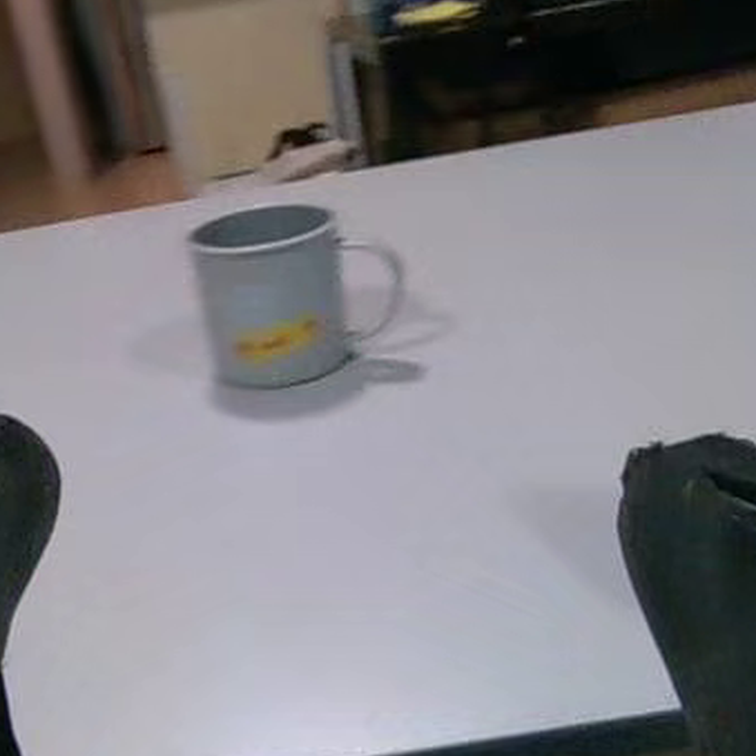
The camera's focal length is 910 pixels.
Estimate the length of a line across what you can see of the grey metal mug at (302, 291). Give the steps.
Physical size ≈ 9.1 cm
Edges: (286, 206), (319, 375)
Size in pixels = √((319 - 286)² + (375 - 206)²) = 172 px
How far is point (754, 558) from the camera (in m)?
0.08
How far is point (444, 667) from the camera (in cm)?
27.3
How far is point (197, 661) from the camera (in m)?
0.30
